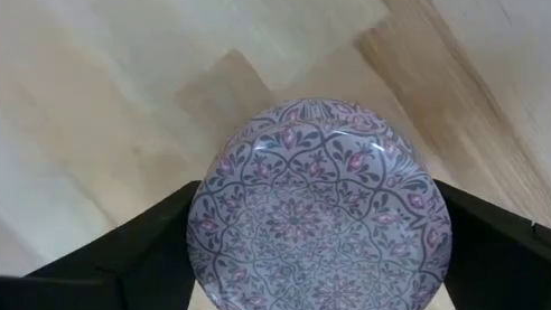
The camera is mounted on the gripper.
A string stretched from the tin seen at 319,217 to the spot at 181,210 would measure 3 cm.
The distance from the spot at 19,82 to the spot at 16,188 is 5 cm.
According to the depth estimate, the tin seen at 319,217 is 8 cm from the camera.
